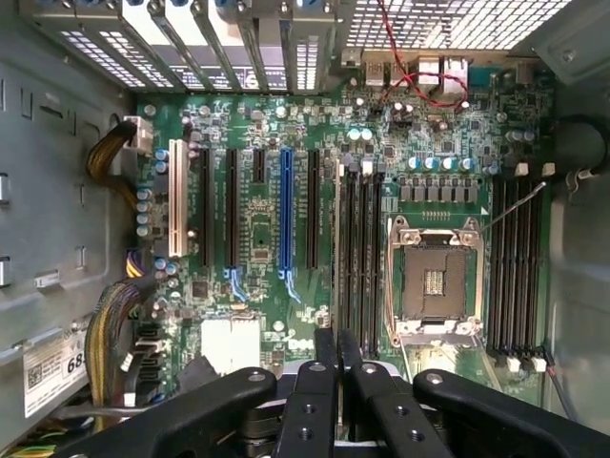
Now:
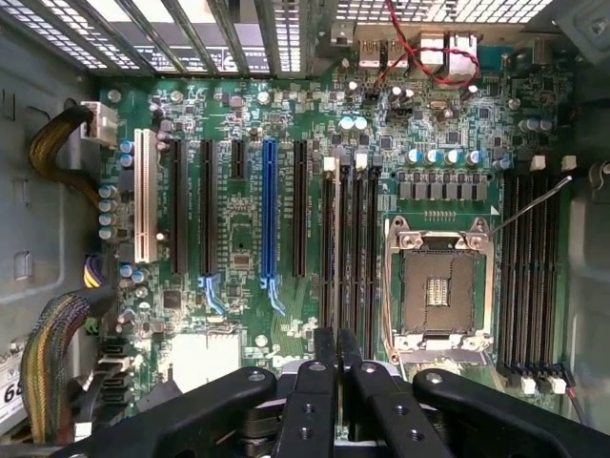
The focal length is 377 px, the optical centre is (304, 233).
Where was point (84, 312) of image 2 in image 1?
[134, 297]
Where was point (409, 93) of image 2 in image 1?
[409, 109]
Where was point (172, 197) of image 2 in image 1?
[201, 199]
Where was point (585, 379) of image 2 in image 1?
[563, 359]
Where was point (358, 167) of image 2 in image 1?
[365, 173]
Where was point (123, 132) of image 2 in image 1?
[157, 141]
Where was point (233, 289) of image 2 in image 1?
[254, 280]
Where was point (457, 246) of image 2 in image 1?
[452, 242]
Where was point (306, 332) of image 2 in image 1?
[318, 318]
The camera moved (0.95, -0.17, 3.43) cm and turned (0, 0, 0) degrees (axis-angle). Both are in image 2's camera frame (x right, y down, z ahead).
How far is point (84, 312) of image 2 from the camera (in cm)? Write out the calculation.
Match in image 1: (134, 297)
Lens distortion: small
Corrected for the turn = (134, 297) rotated by (0, 0, 0) degrees = (134, 297)
Shift in x = 134 - 84 = 50 px
Pixels from centre = 134 - 304 = -170 px
Depth = (focal length * move right - pixels from centre * move ahead) / shift = (377 * 0.95 - (-170) * 3.43) / 50 = (358.15 - (-583.1)) / 50 = 941.25 / 50 = 18.8 cm
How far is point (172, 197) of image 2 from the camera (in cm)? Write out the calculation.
Match in image 1: (201, 199)
Lens distortion: small
Corrected for the turn = (201, 199) rotated by (0, 0, 0) degrees = (201, 199)
Shift in x = 201 - 172 = 29 px
Pixels from centre = 201 - 304 = -103 px
Depth = (focal length * move right - pixels from centre * move ahead) / shift = (377 * 0.95 - (-103) * 3.43) / 29 = (358.15 - (-353.29)) / 29 = 711.44 / 29 = 24.5 cm
